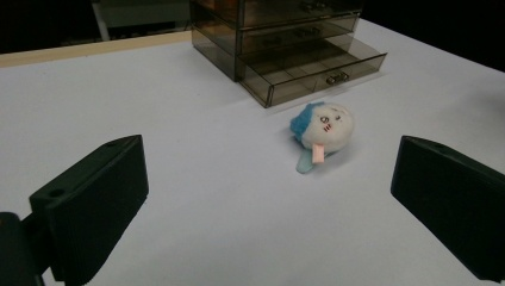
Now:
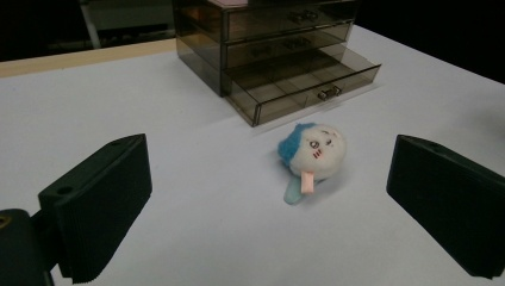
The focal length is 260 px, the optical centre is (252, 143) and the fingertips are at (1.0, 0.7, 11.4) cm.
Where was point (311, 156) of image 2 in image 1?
[321, 130]
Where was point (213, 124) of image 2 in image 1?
[228, 105]
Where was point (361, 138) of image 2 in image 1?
[368, 119]
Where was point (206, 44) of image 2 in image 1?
[221, 33]
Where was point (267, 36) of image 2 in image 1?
[279, 24]
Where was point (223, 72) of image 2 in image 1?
[237, 57]
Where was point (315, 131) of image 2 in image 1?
[325, 109]
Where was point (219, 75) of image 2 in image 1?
[234, 61]
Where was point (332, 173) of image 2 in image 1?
[341, 146]
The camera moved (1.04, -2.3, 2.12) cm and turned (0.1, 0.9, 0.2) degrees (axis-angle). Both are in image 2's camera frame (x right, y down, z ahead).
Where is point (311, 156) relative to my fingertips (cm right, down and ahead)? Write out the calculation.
Match in image 1: (321, 130)
Lens distortion: small
Without the rotation = (321, 130) rotated by (-0.1, -0.9, -0.2) degrees = (317, 130)
Parallax in y = 130 − 156 = -26 px
Pixels from centre = 130 − 143 = -13 px
Depth = (focal length × move down − pixels from centre × move ahead) ÷ parallax = (260 × (-2.3) − (-13) × 2.12) ÷ (-26) = (-598 − (-27.56)) ÷ (-26) = -570.44 ÷ (-26) = 21.9 cm
Right of the camera = (x − centre x) × depth ÷ focal length = (311 − 252) × 21.9 ÷ 260 = 5.0 cm
Down from the camera = (y − centre y) × depth ÷ focal length = (156 − 143) × 21.9 ÷ 260 = 1.1 cm
Offset = (right, down, depth) − fingertips = (5.0, 1.1, 21.9) − (1.0, 0.7, 11.4) = (4.0, 0.4, 10.5) cm
Would closing now pinch that exact spot? no
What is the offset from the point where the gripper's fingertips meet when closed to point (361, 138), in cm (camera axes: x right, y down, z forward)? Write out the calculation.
Match in image 1: (368, 119)
Lens distortion: small
Without the rotation = (368, 119) rotated by (-0.1, -0.9, -0.2) degrees = (363, 119)
Parallax in y = 119 − 138 = -19 px
Pixels from centre = 119 − 143 = -24 px
Depth = (focal length × move down − pixels from centre × move ahead) ÷ parallax = (260 × (-2.3) − (-24) × 2.12) ÷ (-19) = (-598 − (-50.88)) ÷ (-19) = -547.12 ÷ (-19) = 28.8 cm
Right of the camera = (x − centre x) × depth ÷ focal length = (361 − 252) × 28.8 ÷ 260 = 12.1 cm
Down from the camera = (y − centre y) × depth ÷ focal length = (138 − 143) × 28.8 ÷ 260 = -0.6 cm
Offset = (right, down, depth) − fingertips = (12.1, -0.6, 28.8) − (1.0, 0.7, 11.4) = (11.1, -1.3, 17.4) cm
Would closing now pinch that exact spot? no
